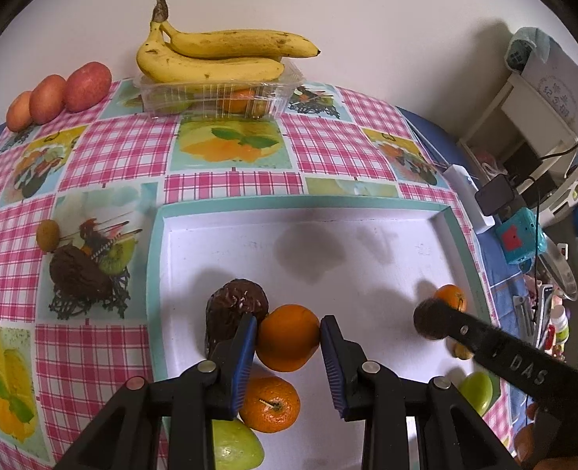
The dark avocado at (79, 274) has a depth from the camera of 11.3 cm.
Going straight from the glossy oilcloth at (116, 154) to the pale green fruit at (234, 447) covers 25.9 cm.
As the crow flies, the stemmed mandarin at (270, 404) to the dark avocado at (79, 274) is 14.5 cm.
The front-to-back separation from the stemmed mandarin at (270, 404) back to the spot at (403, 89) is 28.8 cm.
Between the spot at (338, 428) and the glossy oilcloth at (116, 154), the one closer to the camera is the spot at (338, 428).
